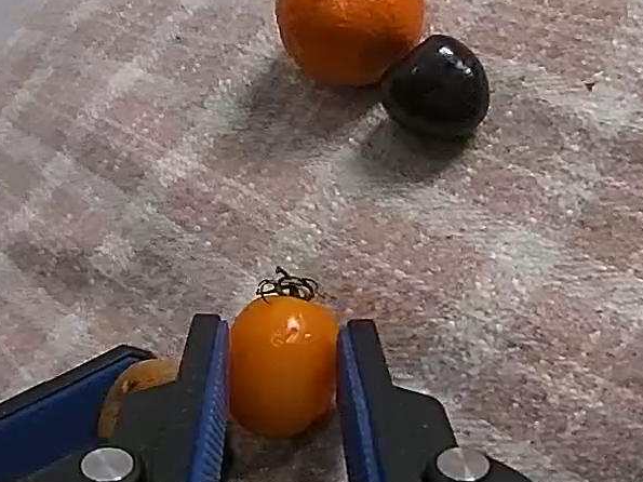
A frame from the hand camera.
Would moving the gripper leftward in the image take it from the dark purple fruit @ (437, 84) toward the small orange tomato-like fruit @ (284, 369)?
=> yes
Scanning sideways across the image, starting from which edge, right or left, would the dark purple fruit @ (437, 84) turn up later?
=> left
